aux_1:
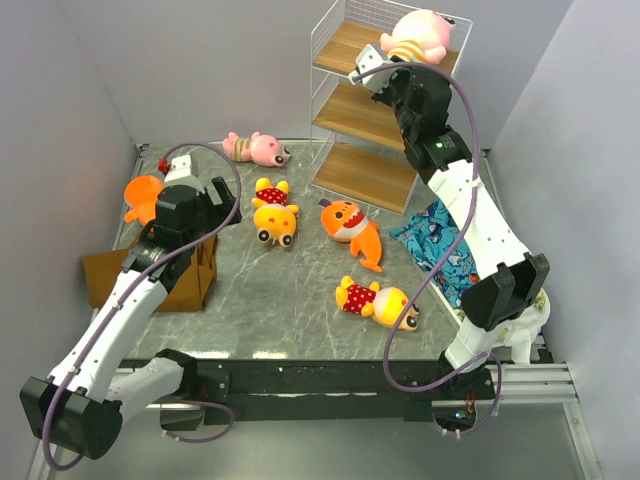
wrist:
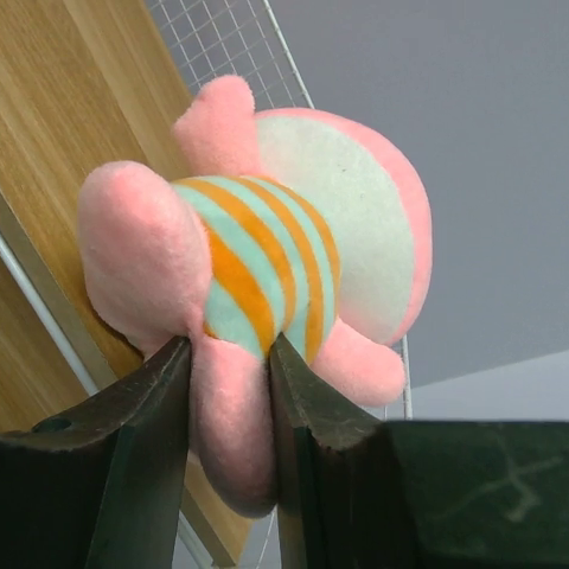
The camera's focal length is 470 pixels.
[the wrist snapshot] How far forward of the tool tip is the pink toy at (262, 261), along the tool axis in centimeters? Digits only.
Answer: 0.6
